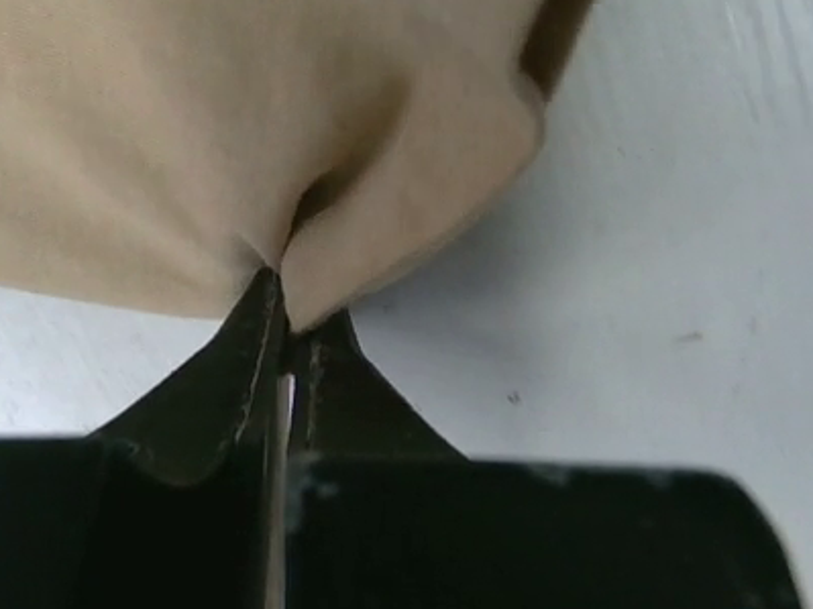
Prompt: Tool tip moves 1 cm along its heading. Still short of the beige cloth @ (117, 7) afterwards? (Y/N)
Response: Y.

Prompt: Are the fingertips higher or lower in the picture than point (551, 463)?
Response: Higher.

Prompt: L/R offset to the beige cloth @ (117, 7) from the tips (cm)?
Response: 3.0 left

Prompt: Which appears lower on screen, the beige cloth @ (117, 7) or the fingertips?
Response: The fingertips.

